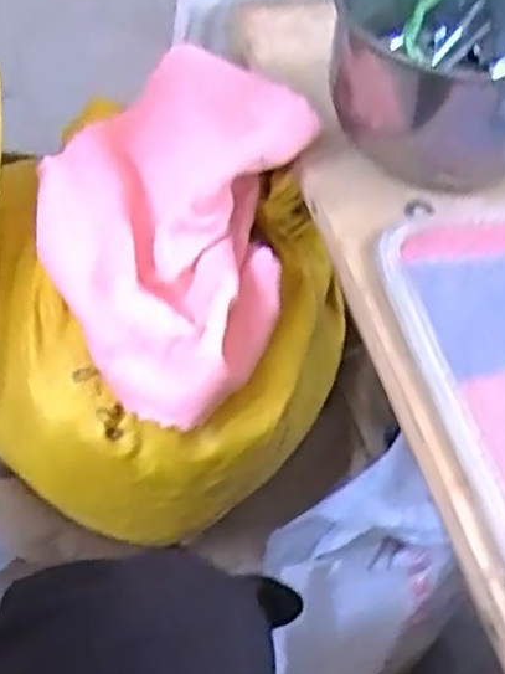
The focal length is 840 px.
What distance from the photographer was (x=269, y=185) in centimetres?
61.2

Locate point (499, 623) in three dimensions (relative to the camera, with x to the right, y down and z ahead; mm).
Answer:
(108, 125, 358)

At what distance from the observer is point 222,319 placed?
515mm

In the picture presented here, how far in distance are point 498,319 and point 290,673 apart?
326 millimetres

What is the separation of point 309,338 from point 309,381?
3.1cm

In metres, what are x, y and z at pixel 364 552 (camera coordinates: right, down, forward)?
(0.091, 0.177, 0.675)

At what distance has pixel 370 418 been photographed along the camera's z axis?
2.028 feet

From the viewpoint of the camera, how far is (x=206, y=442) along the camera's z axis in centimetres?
51.6

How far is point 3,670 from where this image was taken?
1.156 feet

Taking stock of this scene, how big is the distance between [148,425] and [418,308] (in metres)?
0.174

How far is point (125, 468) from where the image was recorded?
0.523 m

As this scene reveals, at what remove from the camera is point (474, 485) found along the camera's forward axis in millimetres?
396

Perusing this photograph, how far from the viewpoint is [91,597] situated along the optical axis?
369 millimetres

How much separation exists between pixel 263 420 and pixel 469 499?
17.3 centimetres

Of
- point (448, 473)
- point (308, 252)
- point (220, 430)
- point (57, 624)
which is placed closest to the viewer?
point (57, 624)

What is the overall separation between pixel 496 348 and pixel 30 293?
0.969ft

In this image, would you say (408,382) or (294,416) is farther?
(294,416)

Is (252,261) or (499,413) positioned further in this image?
(252,261)

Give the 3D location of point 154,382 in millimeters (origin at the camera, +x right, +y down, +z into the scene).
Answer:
(-59, 28, 504)

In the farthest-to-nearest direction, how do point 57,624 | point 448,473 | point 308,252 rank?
point 308,252
point 448,473
point 57,624

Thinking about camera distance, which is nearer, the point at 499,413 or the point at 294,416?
the point at 499,413

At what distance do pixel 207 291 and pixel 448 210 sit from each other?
0.523 ft

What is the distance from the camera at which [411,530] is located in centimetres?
56.4
